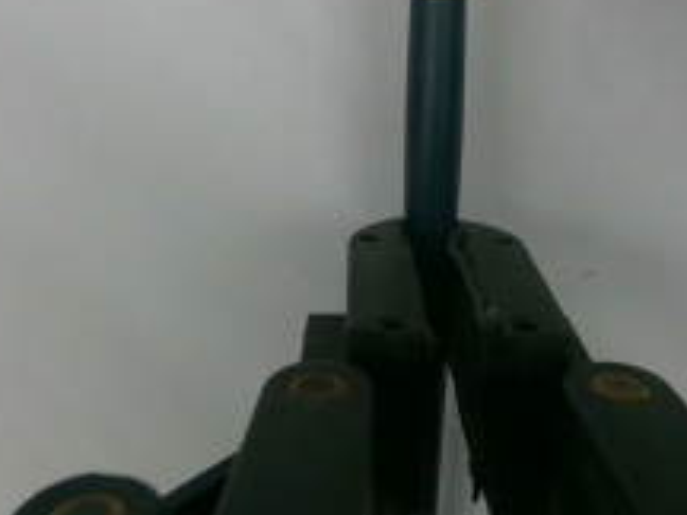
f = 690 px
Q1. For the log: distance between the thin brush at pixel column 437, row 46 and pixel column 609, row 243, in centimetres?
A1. 5 centimetres

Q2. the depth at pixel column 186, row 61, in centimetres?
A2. 11 centimetres

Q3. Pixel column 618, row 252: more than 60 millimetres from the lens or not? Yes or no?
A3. Yes

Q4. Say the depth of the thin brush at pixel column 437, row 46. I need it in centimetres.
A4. 7 centimetres

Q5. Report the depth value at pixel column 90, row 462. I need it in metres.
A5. 0.14 metres

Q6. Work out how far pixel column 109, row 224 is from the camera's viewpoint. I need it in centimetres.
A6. 12 centimetres

